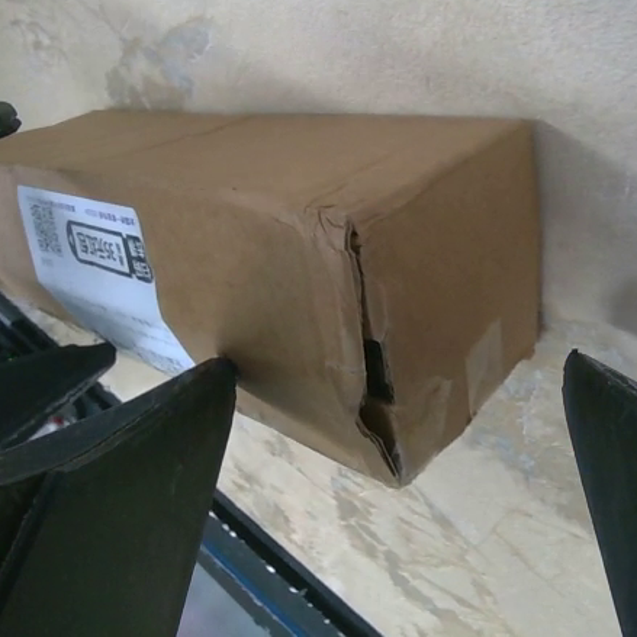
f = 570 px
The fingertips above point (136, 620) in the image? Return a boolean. true
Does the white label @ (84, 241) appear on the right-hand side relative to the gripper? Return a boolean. false
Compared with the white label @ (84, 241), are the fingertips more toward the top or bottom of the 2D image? bottom
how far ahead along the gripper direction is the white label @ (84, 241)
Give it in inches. 1.5 inches
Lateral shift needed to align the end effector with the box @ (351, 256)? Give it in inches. 0.3 inches to the left
